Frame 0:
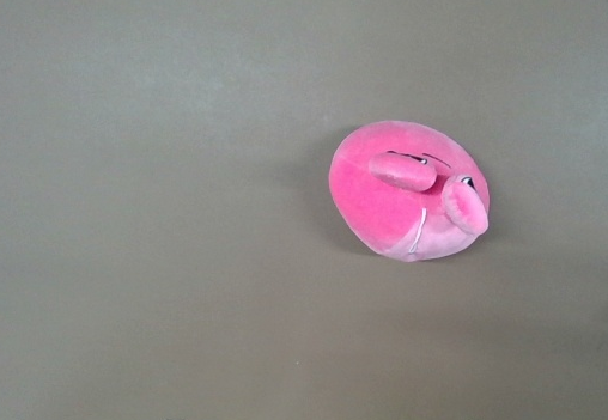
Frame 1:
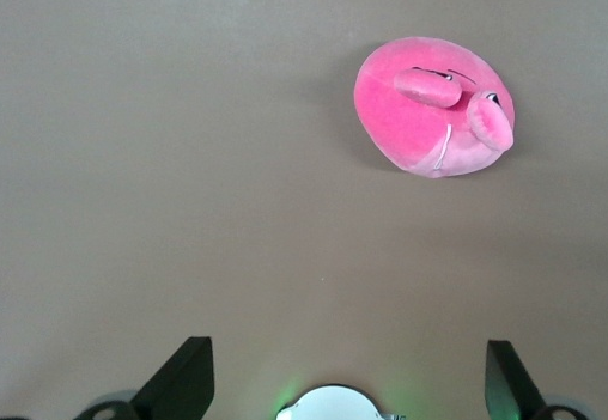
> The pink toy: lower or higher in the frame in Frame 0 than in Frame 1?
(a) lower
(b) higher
(a)
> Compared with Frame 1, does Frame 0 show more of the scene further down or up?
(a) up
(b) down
(a)
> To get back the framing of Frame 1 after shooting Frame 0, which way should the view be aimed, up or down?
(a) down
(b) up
(a)
